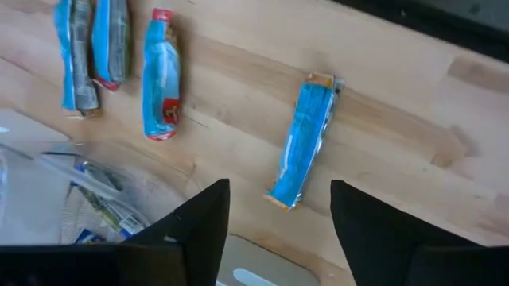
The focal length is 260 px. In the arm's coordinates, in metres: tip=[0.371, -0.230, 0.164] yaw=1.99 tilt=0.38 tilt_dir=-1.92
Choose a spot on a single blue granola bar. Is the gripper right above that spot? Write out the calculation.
Single blue granola bar: at (306, 139)
Going straight down, the gripper lands at: (307, 154)
Error right in the picture ≈ -0.002 m
Error up in the picture ≈ 0.014 m
Picture right, in the arm's axes = (cos(yaw), sin(yaw)) = (cos(1.99), sin(1.99)) = (-0.407, 0.913)
Picture up, in the arm's axes = (-sin(yaw), cos(yaw)) = (-0.913, -0.407)
Move = error right · picture right + error up · picture up = -0.002 · (-0.407, 0.913) + 0.014 · (-0.913, -0.407) = (-0.012, -0.008) m
New position = tip + move = (0.371, -0.230) + (-0.012, -0.008) = (0.359, -0.238) m
Length of the move = √((-0.012)² + (-0.008)²) = 0.014 m
Lined up (within 0.02 m)? 0.014 < 0.02, so yes
